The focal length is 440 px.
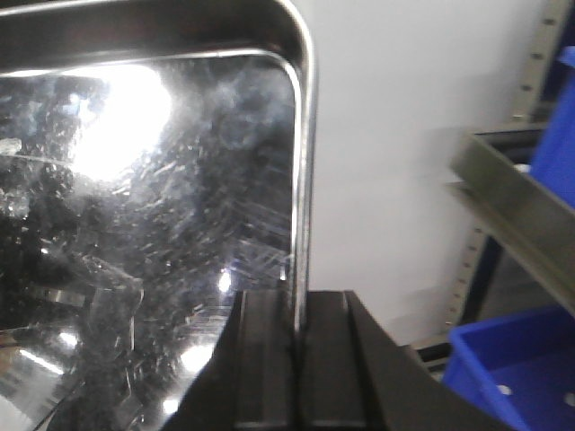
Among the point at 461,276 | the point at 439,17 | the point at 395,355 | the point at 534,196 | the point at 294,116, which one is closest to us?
the point at 395,355

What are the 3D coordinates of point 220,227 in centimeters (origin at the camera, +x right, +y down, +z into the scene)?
(-2.5, 1.0, 16.6)

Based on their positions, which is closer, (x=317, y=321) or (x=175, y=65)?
(x=317, y=321)

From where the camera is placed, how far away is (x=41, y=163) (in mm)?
172

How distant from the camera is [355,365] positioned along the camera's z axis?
8.7cm

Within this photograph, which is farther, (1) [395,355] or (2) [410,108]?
(2) [410,108]

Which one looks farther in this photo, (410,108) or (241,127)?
(410,108)

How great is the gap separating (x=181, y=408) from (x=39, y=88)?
14.8 cm

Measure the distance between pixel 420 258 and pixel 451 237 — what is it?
78 mm

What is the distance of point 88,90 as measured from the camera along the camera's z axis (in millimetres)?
170

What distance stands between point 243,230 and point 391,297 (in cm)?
92.3

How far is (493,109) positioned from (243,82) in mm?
793

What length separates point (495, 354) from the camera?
87.3 cm

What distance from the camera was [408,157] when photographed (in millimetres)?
854

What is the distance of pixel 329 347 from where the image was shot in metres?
0.093

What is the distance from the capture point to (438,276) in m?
1.026

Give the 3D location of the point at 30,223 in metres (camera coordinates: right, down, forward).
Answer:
(-0.101, 0.008, 0.176)

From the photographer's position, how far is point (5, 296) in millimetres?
179

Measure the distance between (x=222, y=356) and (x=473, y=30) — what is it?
0.808m

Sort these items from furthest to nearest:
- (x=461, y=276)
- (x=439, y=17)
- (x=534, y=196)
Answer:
1. (x=461, y=276)
2. (x=439, y=17)
3. (x=534, y=196)

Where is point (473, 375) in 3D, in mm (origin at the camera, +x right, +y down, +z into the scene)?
(316, 297, 768)

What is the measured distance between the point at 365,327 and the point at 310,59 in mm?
72

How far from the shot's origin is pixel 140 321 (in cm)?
17.0
